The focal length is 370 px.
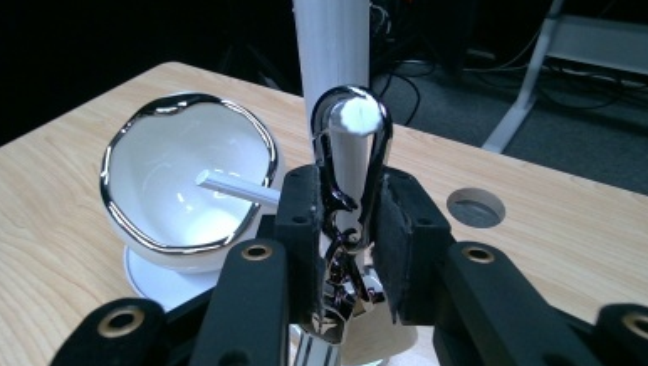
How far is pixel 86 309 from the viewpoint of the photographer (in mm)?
285

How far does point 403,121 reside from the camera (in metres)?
1.553

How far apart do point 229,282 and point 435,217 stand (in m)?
0.044

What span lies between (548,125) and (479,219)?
1.375m

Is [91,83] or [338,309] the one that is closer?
[338,309]

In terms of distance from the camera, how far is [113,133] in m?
0.471

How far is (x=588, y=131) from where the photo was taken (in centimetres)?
140.5

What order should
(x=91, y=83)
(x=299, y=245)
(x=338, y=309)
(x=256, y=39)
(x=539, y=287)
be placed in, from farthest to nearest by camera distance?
(x=256, y=39) → (x=91, y=83) → (x=539, y=287) → (x=338, y=309) → (x=299, y=245)

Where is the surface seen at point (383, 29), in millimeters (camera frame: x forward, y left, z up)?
(1707, -277, 717)

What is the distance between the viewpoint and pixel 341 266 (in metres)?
0.096

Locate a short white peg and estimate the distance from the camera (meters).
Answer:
(356, 116), 0.083 meters

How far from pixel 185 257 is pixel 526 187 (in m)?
0.303

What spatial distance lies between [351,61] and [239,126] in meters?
0.197

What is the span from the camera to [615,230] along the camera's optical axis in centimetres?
30.1

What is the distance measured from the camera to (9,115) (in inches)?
36.50

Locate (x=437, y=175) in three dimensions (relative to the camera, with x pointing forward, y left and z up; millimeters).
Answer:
(364, -112, 7)

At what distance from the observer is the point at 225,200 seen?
317 millimetres

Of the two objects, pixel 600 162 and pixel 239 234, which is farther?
pixel 600 162
